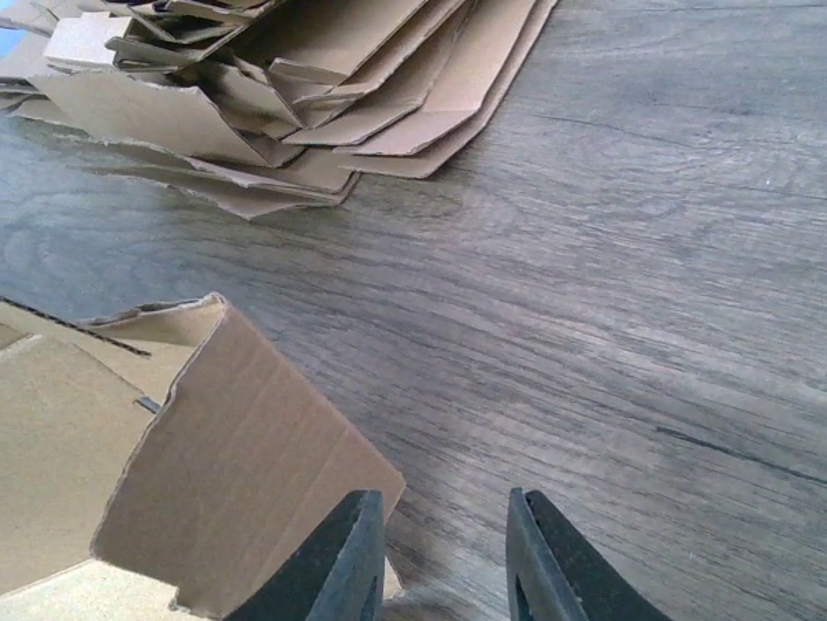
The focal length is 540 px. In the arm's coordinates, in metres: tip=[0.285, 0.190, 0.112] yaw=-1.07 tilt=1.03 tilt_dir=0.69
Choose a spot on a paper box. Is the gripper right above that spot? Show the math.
Paper box: pixel (171, 455)
Going straight down, the gripper lands at: (535, 588)
Offset right in the image: about -0.049 m
Offset up in the image: about 0.011 m
Image right, in the arm's axes = (cos(yaw), sin(yaw)) = (cos(-1.07), sin(-1.07)) = (0.480, -0.877)
Image up, in the arm's axes = (-sin(yaw), cos(yaw)) = (0.877, 0.480)
Move = offset right * image right + offset up * image up = -0.049 * (0.480, -0.877) + 0.011 * (0.877, 0.480) = (-0.014, 0.048) m
Target = tip + move = (0.285, 0.190) + (-0.014, 0.048) = (0.271, 0.238) m
Length of the move = sqrt((-0.014)^2 + 0.048^2) = 0.050 m
Lined up (within 0.02 m)? 0.050 >= 0.02, so no
